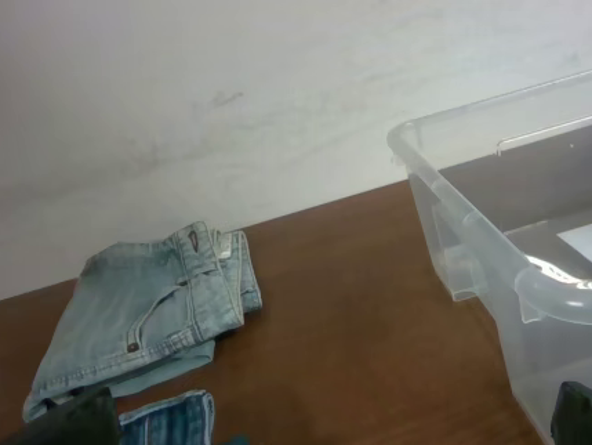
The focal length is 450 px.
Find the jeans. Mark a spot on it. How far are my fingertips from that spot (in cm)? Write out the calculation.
Where the fingertips would meet: pixel (334, 408), depth ≈ 9.5 cm
Jeans: pixel (167, 292), depth ≈ 47.1 cm
Ahead = object depth - fingertip depth = 47.1 - 9.5 = 37.6 cm
Right of the fingertips ≈ -18.0 cm
Down from the fingertips ≈ 1.1 cm
Straight-line distance = sqrt(ahead^2 + right^2 + down^2) = sqrt(37.6^2 + (-18.0)^2 + 1.1^2) = 41.7 cm
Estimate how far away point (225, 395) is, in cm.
35.7
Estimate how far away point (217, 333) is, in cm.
39.3
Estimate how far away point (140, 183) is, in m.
0.59
